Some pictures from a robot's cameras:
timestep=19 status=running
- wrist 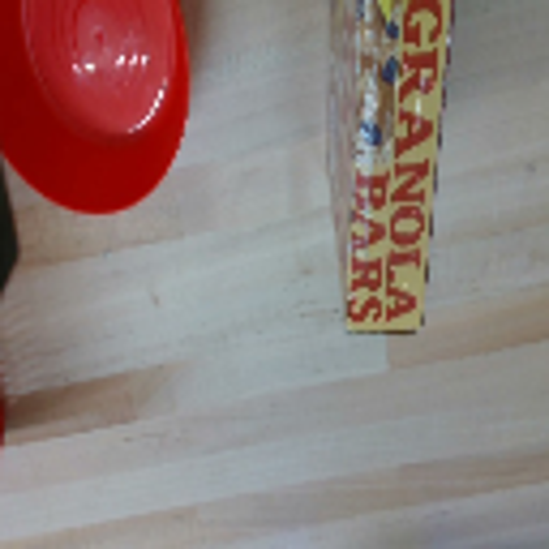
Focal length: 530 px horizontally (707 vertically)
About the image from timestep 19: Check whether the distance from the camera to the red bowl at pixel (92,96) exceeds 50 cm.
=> no
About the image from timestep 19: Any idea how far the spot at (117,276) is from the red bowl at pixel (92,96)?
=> 9.2 cm
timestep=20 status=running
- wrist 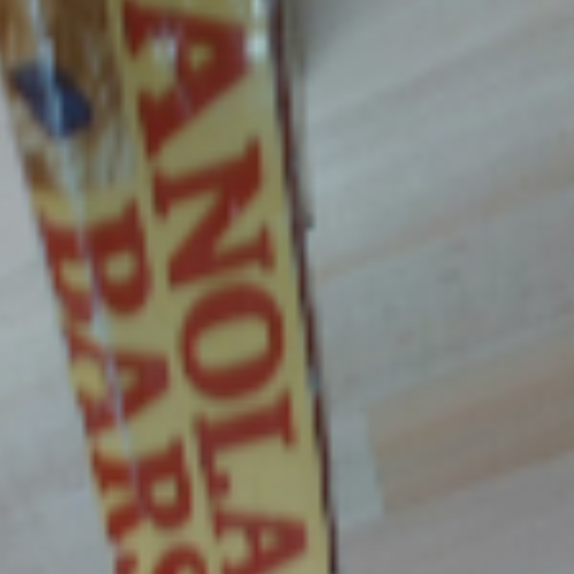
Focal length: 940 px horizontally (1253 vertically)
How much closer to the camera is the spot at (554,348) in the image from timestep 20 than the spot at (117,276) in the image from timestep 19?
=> 7.8 cm
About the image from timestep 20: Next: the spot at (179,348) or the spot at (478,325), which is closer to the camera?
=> the spot at (179,348)
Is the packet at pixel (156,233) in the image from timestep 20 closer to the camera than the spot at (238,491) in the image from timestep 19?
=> yes
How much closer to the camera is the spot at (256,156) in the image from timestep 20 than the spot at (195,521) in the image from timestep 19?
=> 32.9 cm
